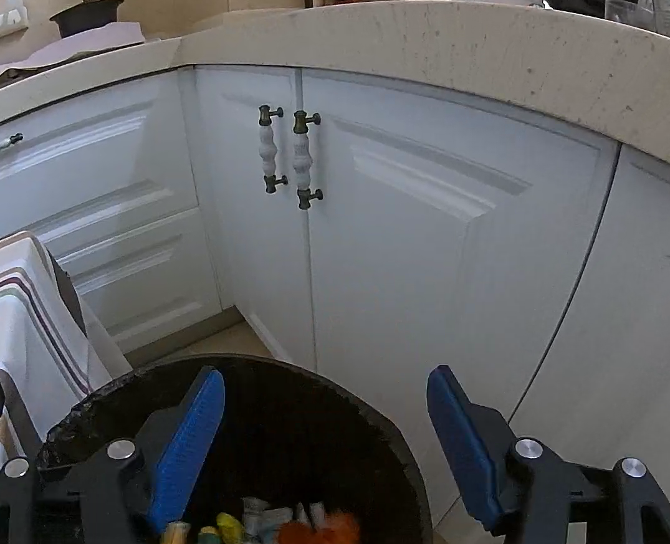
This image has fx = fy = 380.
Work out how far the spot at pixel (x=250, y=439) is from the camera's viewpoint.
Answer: Roughly 311 millimeters
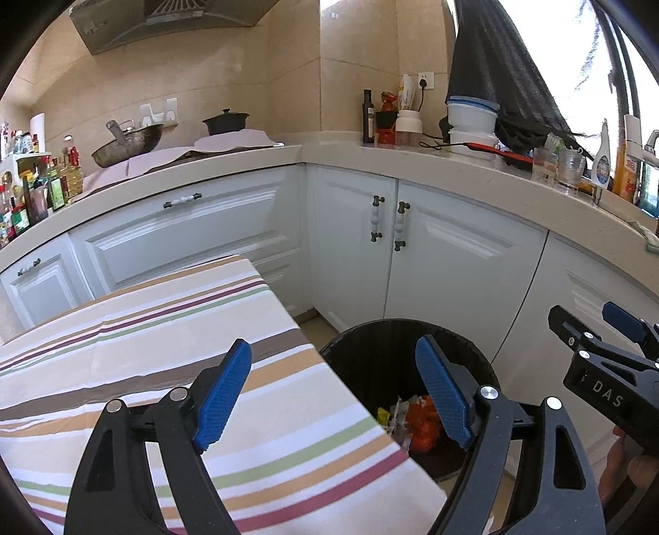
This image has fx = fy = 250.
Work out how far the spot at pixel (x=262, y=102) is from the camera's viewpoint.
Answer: Roughly 1043 millimeters
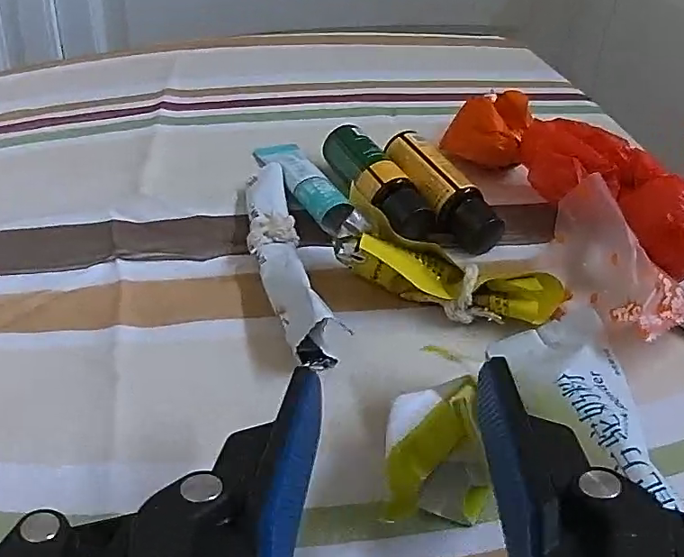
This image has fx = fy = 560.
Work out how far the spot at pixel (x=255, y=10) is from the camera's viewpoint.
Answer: Roughly 670 millimeters
